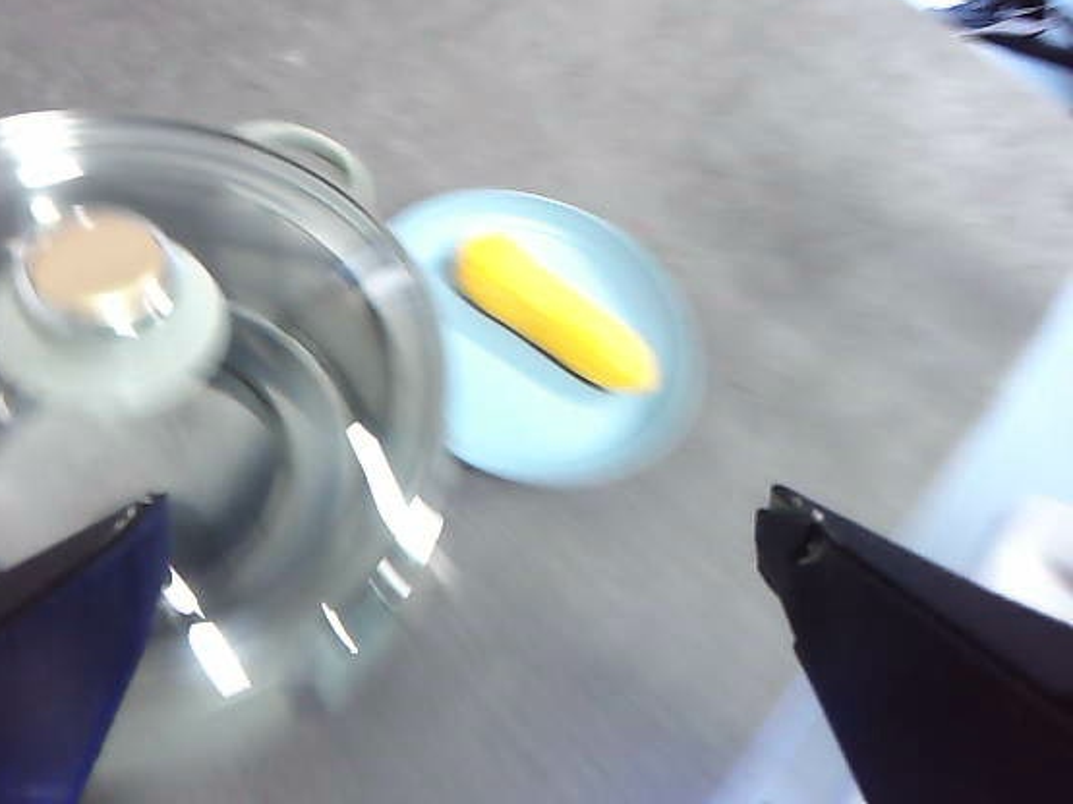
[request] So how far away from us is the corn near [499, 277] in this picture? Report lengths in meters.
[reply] 0.501 m.
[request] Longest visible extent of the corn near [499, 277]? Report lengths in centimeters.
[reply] 13.9 cm.
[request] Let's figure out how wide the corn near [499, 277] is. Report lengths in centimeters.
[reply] 3.9 cm.
